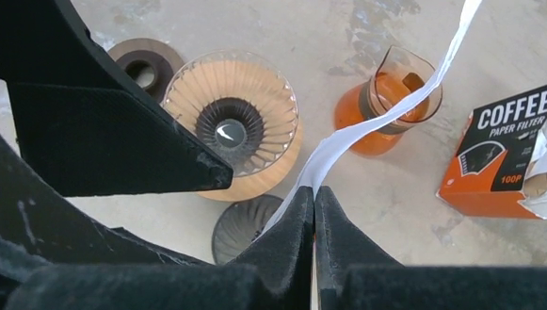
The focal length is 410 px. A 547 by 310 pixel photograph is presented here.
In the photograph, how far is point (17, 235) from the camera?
0.213 feet

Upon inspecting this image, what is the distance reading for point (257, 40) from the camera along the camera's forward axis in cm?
51.9

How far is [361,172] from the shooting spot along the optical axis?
500 millimetres

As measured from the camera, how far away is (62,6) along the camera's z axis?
129 millimetres

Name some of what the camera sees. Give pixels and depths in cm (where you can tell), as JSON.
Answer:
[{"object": "orange glass carafe", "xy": [354, 119]}, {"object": "orange-black filter box", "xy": [499, 159], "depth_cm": 42.5}, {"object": "thin white paper coffee filter", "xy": [421, 92]}, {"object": "ribbed glass dripper", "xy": [233, 121]}]

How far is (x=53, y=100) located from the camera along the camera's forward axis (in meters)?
0.143

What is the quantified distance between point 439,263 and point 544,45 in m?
0.366

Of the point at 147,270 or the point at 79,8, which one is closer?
the point at 147,270

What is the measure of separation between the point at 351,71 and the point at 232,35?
0.518ft

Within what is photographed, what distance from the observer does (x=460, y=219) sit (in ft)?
1.645

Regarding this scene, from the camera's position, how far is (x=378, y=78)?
412mm

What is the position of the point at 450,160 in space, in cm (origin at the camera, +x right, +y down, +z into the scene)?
(23.2, 0.7, 51.4)

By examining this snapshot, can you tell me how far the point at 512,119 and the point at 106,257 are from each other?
0.476 meters

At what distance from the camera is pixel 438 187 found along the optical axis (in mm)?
506

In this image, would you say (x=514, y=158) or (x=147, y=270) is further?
(x=514, y=158)

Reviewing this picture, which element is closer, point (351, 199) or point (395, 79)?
point (395, 79)

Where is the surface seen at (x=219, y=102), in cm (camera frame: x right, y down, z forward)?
(-4.4, -4.4, 35.2)

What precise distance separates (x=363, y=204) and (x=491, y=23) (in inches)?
13.23
